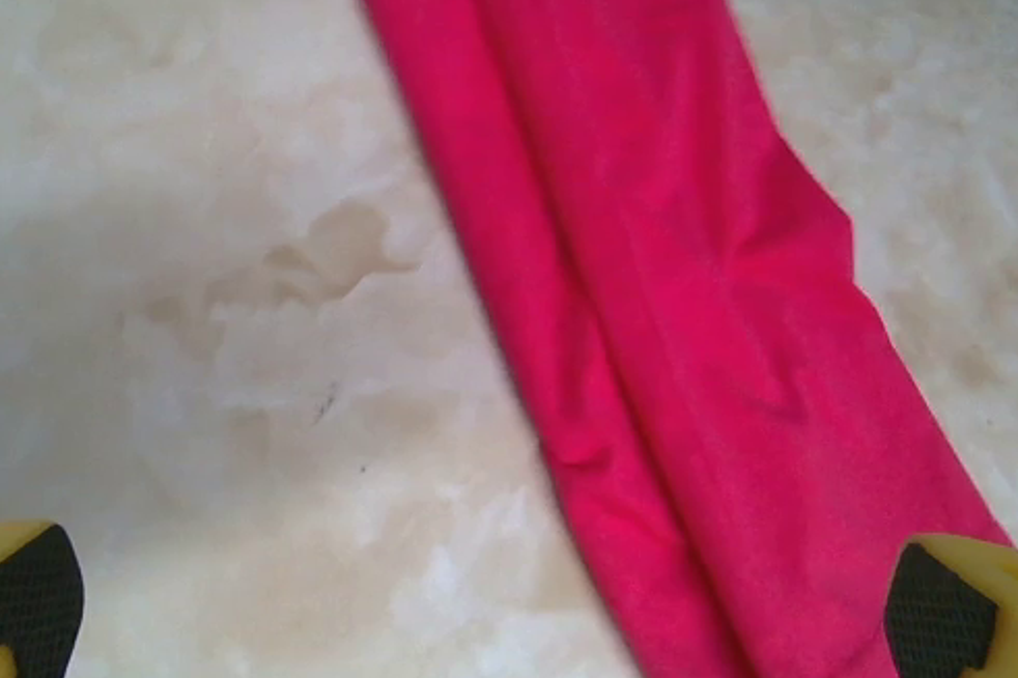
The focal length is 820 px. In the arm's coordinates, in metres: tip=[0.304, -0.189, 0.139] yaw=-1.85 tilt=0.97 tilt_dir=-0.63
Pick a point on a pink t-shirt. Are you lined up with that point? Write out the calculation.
Pink t-shirt: at (656, 227)
Spot straight below the gripper: (249, 607)
Error right in the image ~ 0.121 m
Error up in the image ~ 0.124 m
Image right, in the arm's axes = (cos(yaw), sin(yaw)) = (cos(-1.85), sin(-1.85)) = (-0.276, -0.961)
Image up, in the arm's axes = (-sin(yaw), cos(yaw)) = (0.961, -0.276)
Move = error right * image right + error up * image up = 0.121 * (-0.276, -0.961) + 0.124 * (0.961, -0.276) = (0.086, -0.151) m
Target = tip + move = (0.304, -0.189) + (0.086, -0.151) = (0.390, -0.340) m
Length of the move = sqrt(0.086**2 + (-0.151)**2) = 0.174 m
Lined up (within 0.02 m)? 0.174 >= 0.02, so no
